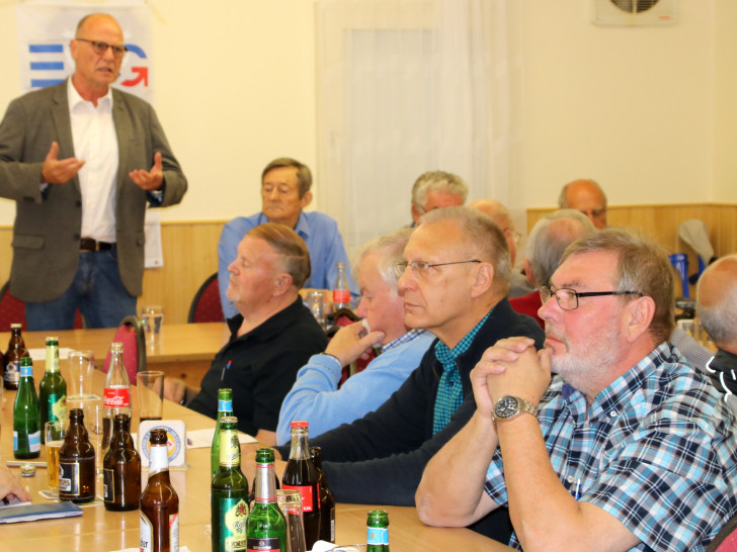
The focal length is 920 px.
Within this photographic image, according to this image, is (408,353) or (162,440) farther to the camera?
(408,353)

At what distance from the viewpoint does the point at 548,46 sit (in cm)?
720

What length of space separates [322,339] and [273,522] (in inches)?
76.7

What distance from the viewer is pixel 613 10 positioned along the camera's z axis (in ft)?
23.9

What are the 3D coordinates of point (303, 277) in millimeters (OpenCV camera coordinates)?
(-244, 6, 3436)

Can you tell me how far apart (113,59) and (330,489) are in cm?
367

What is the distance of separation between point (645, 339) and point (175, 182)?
352 cm

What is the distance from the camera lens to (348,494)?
2.03m

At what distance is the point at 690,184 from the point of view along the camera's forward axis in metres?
7.64

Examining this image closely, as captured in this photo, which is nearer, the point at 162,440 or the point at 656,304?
the point at 162,440

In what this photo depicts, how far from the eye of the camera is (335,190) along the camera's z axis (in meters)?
6.73

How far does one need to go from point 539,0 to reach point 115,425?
6001 millimetres

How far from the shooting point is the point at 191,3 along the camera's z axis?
251 inches

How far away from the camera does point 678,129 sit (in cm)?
759

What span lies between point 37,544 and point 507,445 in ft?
3.02

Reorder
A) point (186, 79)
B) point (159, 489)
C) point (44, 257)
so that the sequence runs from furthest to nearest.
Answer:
point (186, 79)
point (44, 257)
point (159, 489)

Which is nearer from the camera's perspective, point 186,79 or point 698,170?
point 186,79

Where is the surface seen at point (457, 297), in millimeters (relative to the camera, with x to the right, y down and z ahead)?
(237, 58, 2459)

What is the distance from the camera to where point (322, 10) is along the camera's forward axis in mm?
6602

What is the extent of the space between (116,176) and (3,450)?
2654 mm

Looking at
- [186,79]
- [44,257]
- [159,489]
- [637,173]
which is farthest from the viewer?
[637,173]

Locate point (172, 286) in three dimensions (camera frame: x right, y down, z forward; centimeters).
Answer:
(-138, 8, 650)

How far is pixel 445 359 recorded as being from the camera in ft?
7.86
